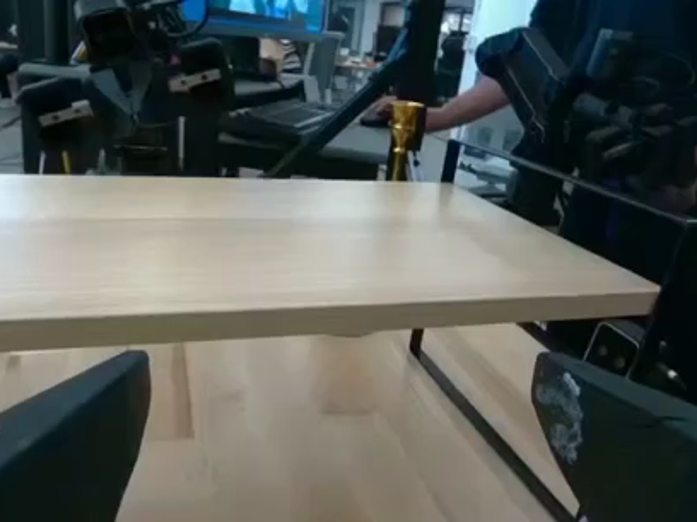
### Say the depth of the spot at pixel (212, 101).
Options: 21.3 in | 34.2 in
21.3 in

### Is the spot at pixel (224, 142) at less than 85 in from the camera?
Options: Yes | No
Yes

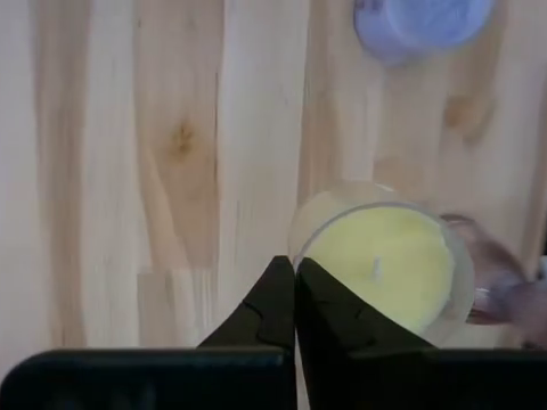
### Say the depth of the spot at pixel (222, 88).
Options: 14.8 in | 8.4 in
8.4 in

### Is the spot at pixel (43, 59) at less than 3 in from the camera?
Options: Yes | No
No

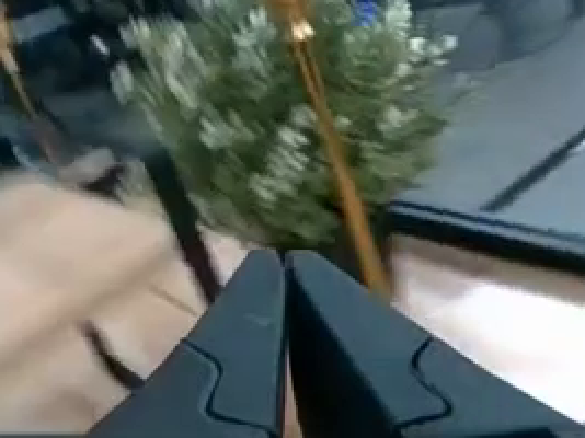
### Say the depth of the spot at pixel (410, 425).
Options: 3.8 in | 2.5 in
2.5 in

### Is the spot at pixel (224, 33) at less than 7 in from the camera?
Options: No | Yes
No

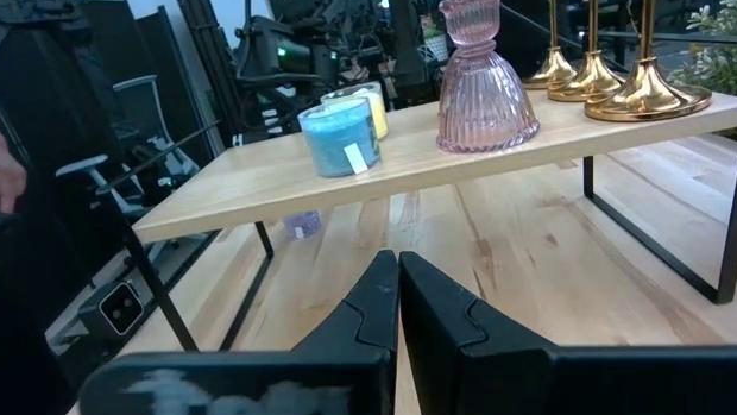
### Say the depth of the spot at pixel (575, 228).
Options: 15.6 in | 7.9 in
15.6 in

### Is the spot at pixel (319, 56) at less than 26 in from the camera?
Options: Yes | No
Yes

